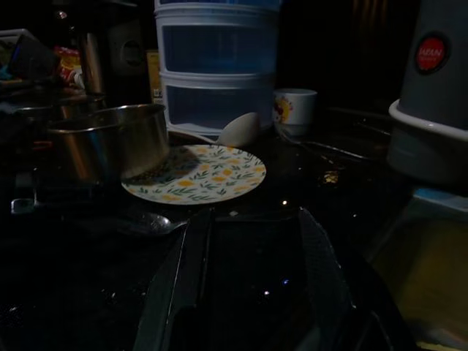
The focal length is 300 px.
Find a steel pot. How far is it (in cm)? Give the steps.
Position in the image: (119, 142)
Endpoints: (58, 153), (167, 135)
Size in pixels = sqrt((167 - 58)**2 + (153 - 135)**2) = 110 px
Actual size ~ 12.8 cm
Distance = focal length * actual size / size in pixels = 300 * 12.8 / 110 = 34.9 cm
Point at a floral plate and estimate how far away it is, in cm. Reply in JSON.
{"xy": [199, 175], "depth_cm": 39.5}
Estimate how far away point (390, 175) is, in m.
0.399
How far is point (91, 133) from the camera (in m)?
0.322
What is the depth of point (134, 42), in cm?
72.9
